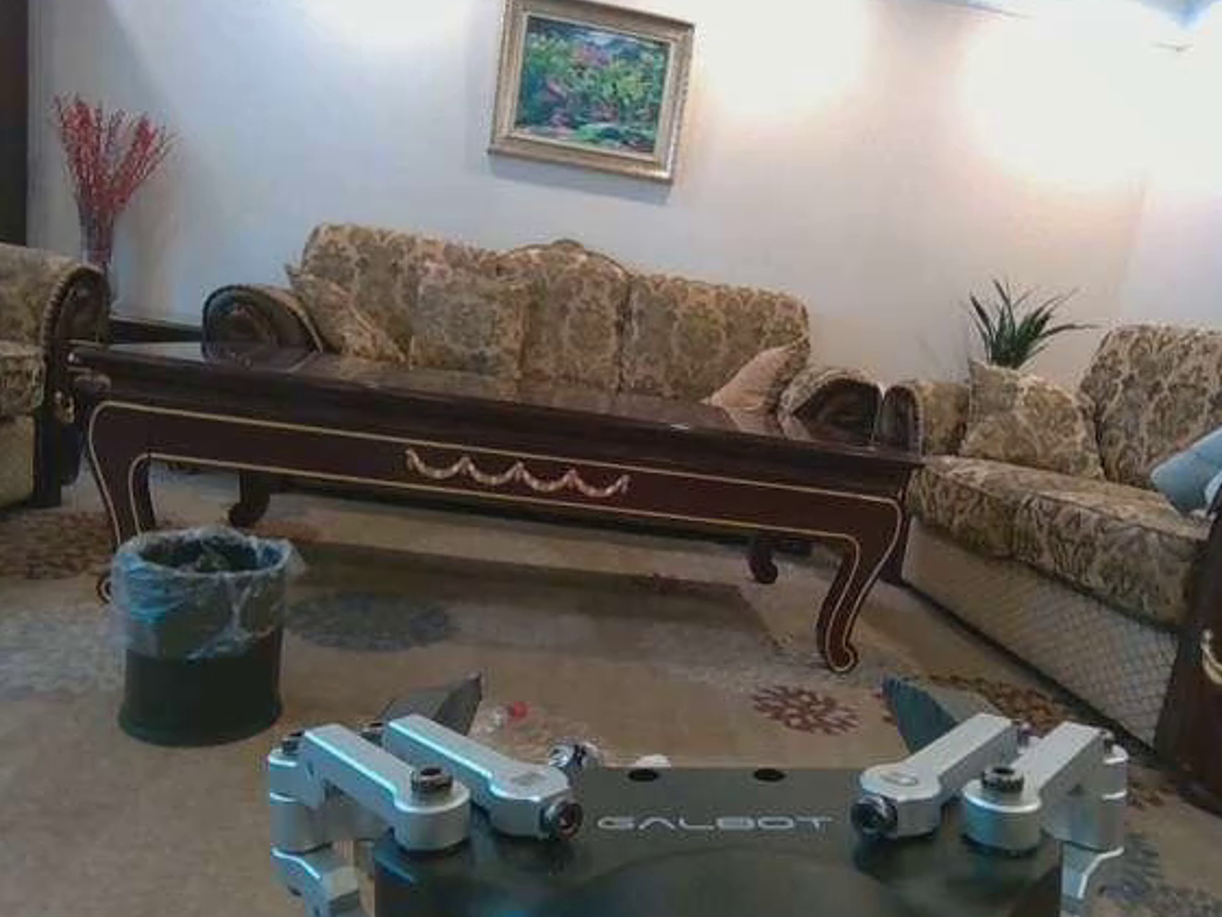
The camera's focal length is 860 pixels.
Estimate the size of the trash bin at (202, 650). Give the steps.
Actual size ≈ 33.8 cm
Edge pixels: (202, 530), (202, 743)
Size in the image = 743 - 530 = 213 px
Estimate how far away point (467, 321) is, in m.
3.225
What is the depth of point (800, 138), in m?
3.700
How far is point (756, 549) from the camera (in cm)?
257.7
